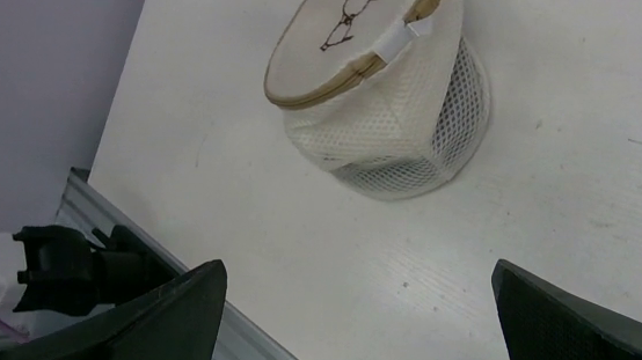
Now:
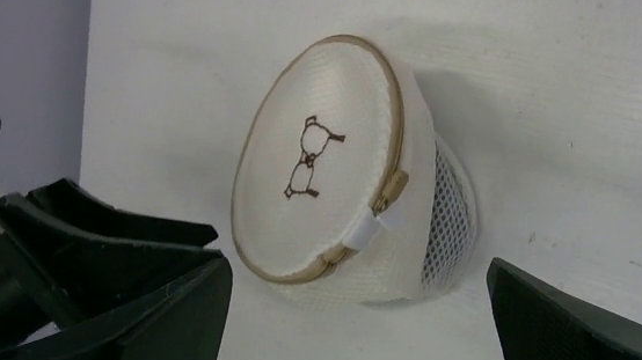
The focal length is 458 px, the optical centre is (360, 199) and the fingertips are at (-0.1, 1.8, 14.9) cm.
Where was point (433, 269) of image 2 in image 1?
[445, 134]
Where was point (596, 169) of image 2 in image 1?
[604, 60]
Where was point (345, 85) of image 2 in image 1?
out of view
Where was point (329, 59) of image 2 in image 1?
out of view
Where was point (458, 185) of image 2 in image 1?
[476, 72]
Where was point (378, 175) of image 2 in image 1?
out of view
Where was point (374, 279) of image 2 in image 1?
[391, 121]
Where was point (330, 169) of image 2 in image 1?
[367, 19]
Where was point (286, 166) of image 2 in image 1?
[326, 30]
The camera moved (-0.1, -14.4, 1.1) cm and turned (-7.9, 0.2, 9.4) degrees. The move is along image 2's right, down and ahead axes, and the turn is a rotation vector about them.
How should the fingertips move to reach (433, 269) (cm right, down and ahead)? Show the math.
Match in image 1: (445, 134)
Lens distortion: small
Without the rotation = (445, 134) rotated by (7.9, -0.2, -9.4) degrees = (429, 55)
Parallax in y = 55 - 269 = -214 px
Pixels from centre = 55 - 199 = -144 px
Depth = (focal length * move down - pixels from centre * move ahead) / parallax = (458 * (-14.4) - (-144) * 1.1) / (-214) = (-6595.2 - (-158.4)) / (-214) = -6436.8 / (-214) = 30.1 cm
Right of the camera = (x - centre x) * depth / focal length = (433 - 360) * 30.1 / 458 = 4.8 cm
Down from the camera = (y - centre y) * depth / focal length = (269 - 199) * 30.1 / 458 = 4.6 cm
Offset = (right, down, depth) - fingertips = (4.8, 4.6, 30.1) - (-0.1, 1.8, 14.9) = (4.9, 2.8, 15.2) cm
Between the fingers? no
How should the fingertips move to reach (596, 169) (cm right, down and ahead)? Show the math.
Match in image 1: (604, 60)
Lens distortion: small
Without the rotation = (604, 60) rotated by (7.9, -0.2, -9.4) degrees = (584, -53)
Parallax in y = -53 - 169 = -222 px
Pixels from centre = -53 - 199 = -252 px
Depth = (focal length * move down - pixels from centre * move ahead) / parallax = (458 * (-14.4) - (-252) * 1.1) / (-222) = (-6595.2 - (-277.2)) / (-222) = -6318 / (-222) = 28.5 cm
Right of the camera = (x - centre x) * depth / focal length = (596 - 360) * 28.5 / 458 = 14.7 cm
Down from the camera = (y - centre y) * depth / focal length = (169 - 199) * 28.5 / 458 = -1.9 cm
Offset = (right, down, depth) - fingertips = (14.7, -1.9, 28.5) - (-0.1, 1.8, 14.9) = (14.8, -3.7, 13.6) cm
Between the fingers? no
